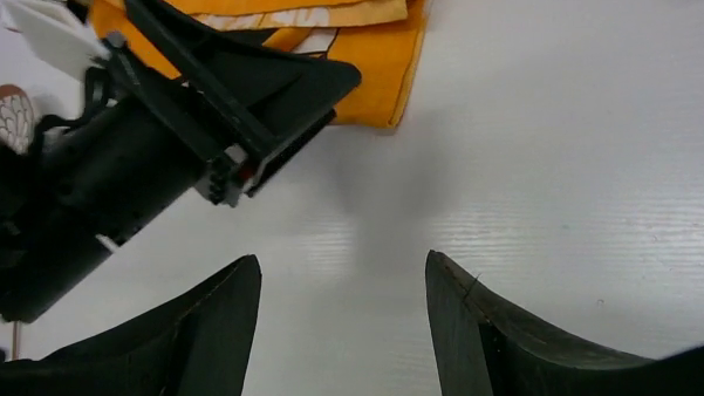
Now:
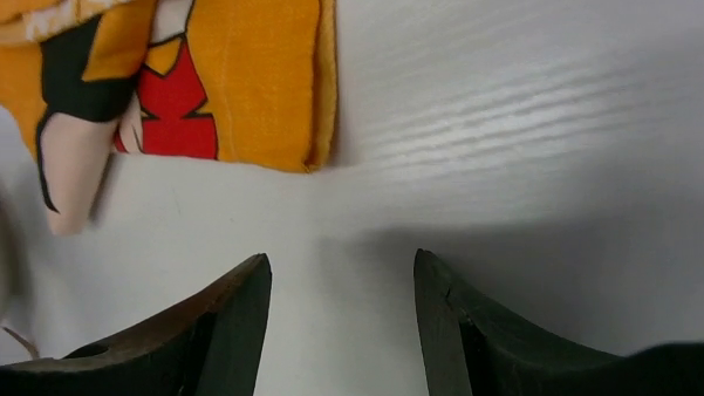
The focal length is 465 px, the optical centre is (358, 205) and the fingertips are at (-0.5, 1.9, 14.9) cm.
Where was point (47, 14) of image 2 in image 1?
[223, 19]
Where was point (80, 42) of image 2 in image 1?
[252, 38]
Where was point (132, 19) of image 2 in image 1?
[293, 36]
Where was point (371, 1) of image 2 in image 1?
[437, 63]
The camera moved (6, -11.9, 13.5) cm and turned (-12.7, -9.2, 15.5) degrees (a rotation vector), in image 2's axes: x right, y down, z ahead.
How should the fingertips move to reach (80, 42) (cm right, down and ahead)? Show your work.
Same point in image 1: (252, 38)
Lens distortion: small
Corrected for the turn = (252, 38) rotated by (12.7, 9.2, -15.5) degrees = (263, -53)
Parallax in x = 263 - 80 = 183 px
Pixels from centre = 263 - 358 = -95 px
Depth = (focal length * move right - pixels from centre * move ahead) / parallax = (465 * 6 - (-95) * 13.5) / 183 = (2790 - (-1282.5)) / 183 = 4072.5 / 183 = 22.3 cm
Right of the camera: about -13.6 cm
Down from the camera: about -7.9 cm
From the fingertips = (right, down, depth) - fingertips = (-13.6, -7.9, 22.3) - (-0.5, 1.9, 14.9) = (-13.1, -9.8, 7.4) cm
Would closing now pinch that exact spot? no
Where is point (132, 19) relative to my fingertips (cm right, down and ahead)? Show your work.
Same point in image 1: (293, 36)
Lens distortion: small
Corrected for the turn = (293, 36) rotated by (12.7, 9.2, -15.5) degrees = (303, -71)
Parallax in x = 303 - 132 = 171 px
Pixels from centre = 303 - 358 = -55 px
Depth = (focal length * move right - pixels from centre * move ahead) / parallax = (465 * 6 - (-55) * 13.5) / 171 = (2790 - (-742.5)) / 171 = 3532.5 / 171 = 20.7 cm
Right of the camera = (x - centre x) * depth / focal length = (132 - 358) * 20.7 / 465 = -10.1 cm
Down from the camera = (y - centre y) * depth / focal length = (19 - 205) * 20.7 / 465 = -8.3 cm
From the fingertips = (right, down, depth) - fingertips = (-10.1, -8.3, 20.7) - (-0.5, 1.9, 14.9) = (-9.6, -10.2, 5.8) cm
Would closing now pinch that exact spot? no
